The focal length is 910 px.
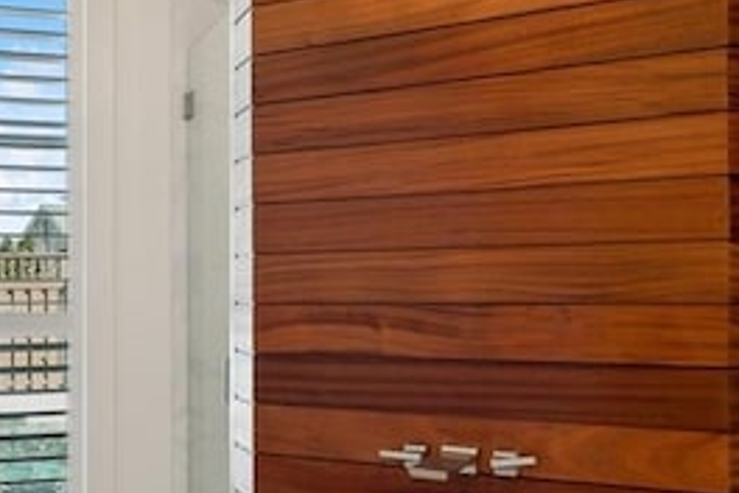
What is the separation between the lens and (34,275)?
2.93 metres

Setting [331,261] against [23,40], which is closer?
[331,261]

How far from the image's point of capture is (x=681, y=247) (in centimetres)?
183

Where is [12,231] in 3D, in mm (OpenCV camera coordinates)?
(-1192, -54, 2904)

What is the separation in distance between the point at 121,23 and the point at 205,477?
1.59 metres

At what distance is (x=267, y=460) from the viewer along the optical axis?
217 cm

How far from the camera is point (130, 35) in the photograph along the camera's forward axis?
3.12 m

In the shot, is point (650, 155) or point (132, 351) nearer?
point (650, 155)

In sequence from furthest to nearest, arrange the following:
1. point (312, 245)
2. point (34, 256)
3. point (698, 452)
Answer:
point (34, 256)
point (312, 245)
point (698, 452)

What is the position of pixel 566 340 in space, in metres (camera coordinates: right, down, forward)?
(0.38, 0.19, 1.91)

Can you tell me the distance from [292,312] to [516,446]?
59cm

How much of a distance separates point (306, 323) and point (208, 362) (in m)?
0.99

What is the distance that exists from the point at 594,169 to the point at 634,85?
170mm

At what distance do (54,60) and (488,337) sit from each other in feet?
6.07

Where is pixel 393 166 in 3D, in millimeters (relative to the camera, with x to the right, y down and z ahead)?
(42, -173, 2077)

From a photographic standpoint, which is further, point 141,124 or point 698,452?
point 141,124

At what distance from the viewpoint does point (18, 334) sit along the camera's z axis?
2.90 meters

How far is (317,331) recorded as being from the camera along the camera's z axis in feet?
7.02

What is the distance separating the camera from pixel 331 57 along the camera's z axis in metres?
2.15

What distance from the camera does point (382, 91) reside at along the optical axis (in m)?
2.09

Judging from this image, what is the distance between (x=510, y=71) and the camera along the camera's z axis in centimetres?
198

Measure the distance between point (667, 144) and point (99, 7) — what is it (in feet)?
6.60

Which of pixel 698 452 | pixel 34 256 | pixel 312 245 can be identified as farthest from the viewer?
pixel 34 256
